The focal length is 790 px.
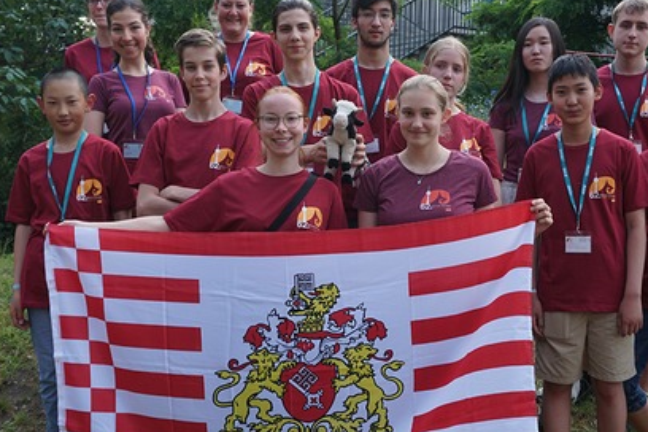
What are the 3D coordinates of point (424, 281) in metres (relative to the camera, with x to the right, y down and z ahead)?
(0.41, 0.26, 3.16)

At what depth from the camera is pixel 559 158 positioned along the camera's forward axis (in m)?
3.55

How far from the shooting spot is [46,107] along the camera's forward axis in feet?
12.3

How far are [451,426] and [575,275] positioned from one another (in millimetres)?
919

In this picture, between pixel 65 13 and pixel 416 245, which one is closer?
pixel 416 245

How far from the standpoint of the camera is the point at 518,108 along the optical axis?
14.7 feet

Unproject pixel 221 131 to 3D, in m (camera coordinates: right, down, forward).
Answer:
(-0.48, -0.40, 3.74)

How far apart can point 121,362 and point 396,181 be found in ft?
4.46

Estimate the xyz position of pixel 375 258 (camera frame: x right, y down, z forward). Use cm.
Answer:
(21, 17, 314)

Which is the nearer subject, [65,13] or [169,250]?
[169,250]

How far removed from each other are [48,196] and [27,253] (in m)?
0.29

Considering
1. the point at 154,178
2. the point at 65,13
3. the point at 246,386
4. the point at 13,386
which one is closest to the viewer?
the point at 246,386

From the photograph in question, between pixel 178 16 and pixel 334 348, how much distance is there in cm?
926

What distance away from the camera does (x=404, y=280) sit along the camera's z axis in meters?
3.15

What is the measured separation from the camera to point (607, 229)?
137 inches

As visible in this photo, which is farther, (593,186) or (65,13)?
(65,13)

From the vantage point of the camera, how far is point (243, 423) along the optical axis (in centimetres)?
310

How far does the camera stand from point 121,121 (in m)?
4.52

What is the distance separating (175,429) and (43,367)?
104cm

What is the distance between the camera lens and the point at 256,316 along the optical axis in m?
3.12

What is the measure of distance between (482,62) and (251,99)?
10.9 m

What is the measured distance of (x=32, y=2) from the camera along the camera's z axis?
39.4 ft

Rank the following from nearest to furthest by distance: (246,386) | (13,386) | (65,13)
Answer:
(246,386), (13,386), (65,13)
